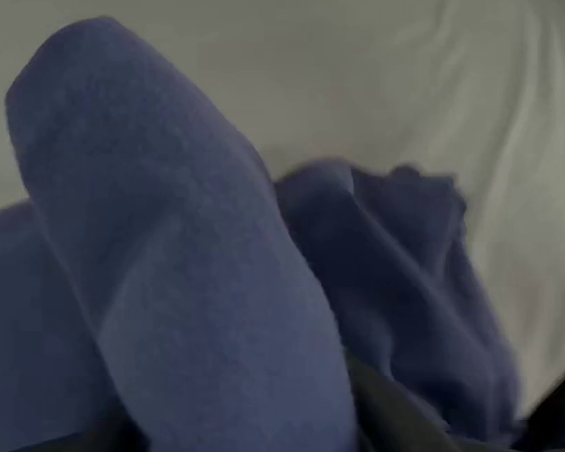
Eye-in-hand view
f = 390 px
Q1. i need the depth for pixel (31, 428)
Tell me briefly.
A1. I'd estimate 5.3 inches.

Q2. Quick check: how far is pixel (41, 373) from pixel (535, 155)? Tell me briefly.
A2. About 15.4 inches.

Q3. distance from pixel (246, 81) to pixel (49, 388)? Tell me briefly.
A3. Estimated: 8.5 inches.

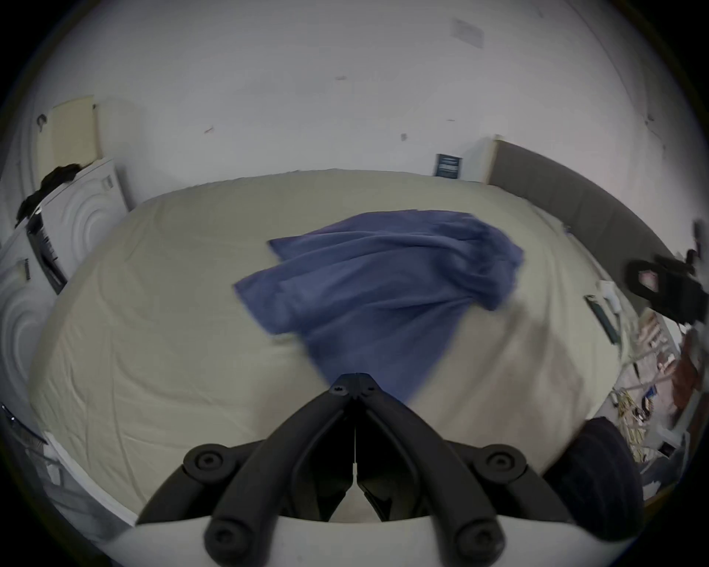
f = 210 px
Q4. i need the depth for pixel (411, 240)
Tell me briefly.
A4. I'd estimate 13.4 inches.

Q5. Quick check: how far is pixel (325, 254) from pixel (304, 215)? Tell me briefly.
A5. About 7.8 inches.

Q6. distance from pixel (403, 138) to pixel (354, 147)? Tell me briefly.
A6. Estimated: 10.6 inches.

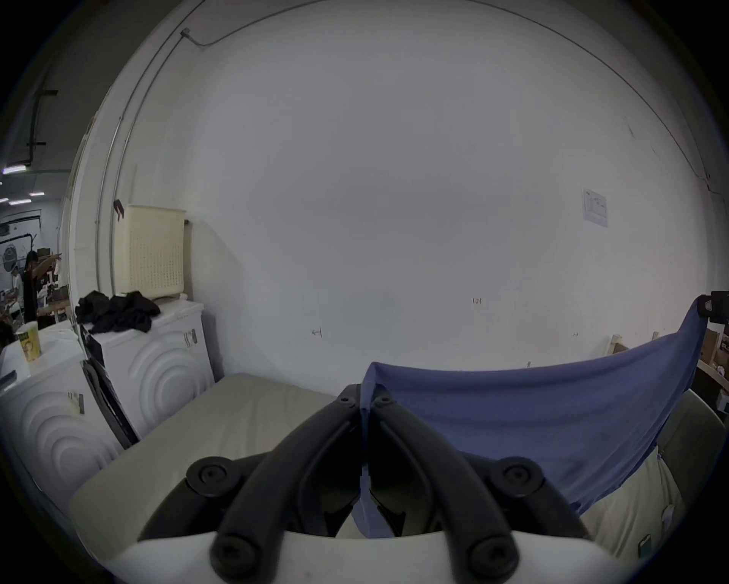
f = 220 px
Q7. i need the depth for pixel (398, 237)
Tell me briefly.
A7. I'd estimate 30.8 inches.

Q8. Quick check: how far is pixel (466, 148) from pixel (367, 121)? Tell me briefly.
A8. About 16.4 inches.

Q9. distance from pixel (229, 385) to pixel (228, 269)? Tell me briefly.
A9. Estimated: 21.9 inches.

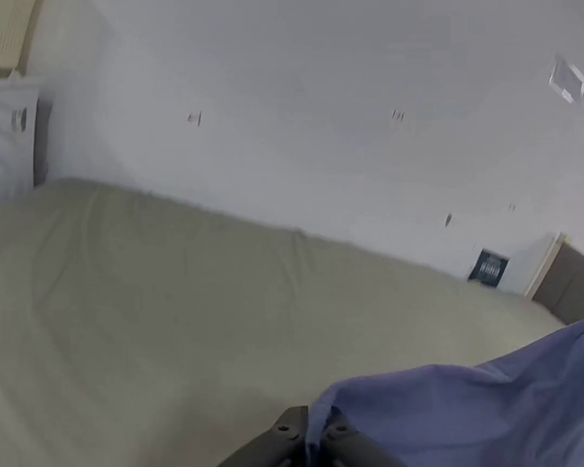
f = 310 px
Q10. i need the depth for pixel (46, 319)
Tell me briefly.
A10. I'd estimate 14.2 inches.

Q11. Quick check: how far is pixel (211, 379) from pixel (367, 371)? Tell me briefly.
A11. About 10.2 inches.

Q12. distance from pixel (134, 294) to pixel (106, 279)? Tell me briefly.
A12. Estimated: 2.8 inches.

